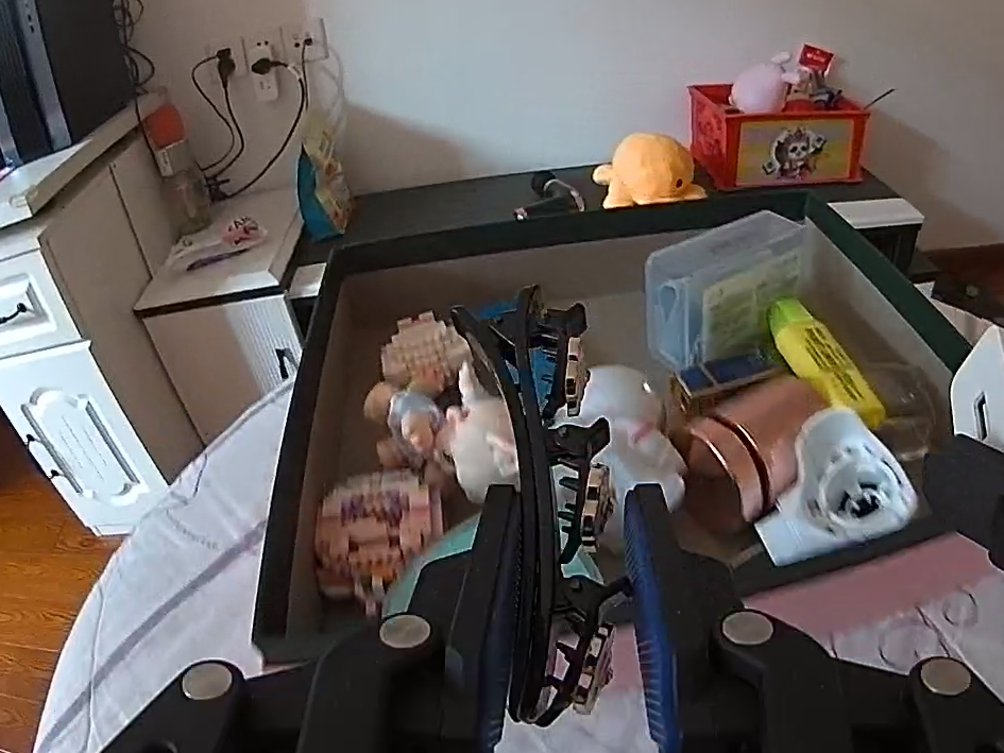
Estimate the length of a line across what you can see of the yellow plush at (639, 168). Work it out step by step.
True size ≈ 18.9 cm
Endpoints: (594, 174), (694, 163)
Size in pixels = √((694 − 594)² + (174 − 163)²) = 101 px
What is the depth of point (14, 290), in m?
0.741
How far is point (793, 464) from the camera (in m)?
0.222
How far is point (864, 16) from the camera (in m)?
1.265
